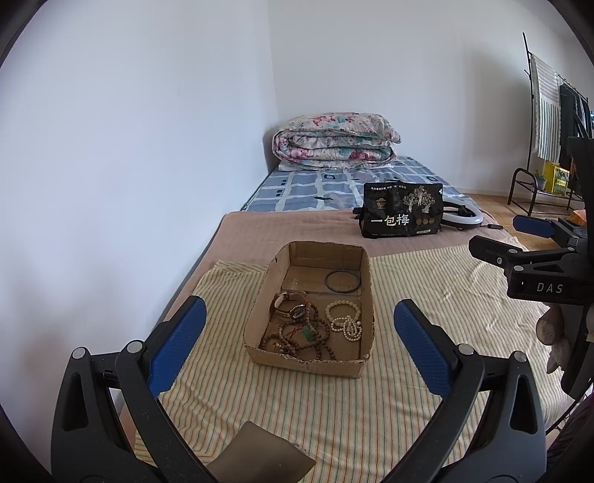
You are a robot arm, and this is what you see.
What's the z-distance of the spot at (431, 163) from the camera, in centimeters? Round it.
Depth: 163 centimeters.
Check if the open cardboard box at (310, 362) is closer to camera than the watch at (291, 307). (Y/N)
Y
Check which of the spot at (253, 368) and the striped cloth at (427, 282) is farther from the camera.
The striped cloth at (427, 282) is further.
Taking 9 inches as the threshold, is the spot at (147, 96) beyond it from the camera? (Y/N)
Y
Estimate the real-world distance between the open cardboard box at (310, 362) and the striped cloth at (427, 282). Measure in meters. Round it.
Estimated: 0.31 meters.
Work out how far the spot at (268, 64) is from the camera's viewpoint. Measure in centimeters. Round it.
About 124 centimeters from the camera.
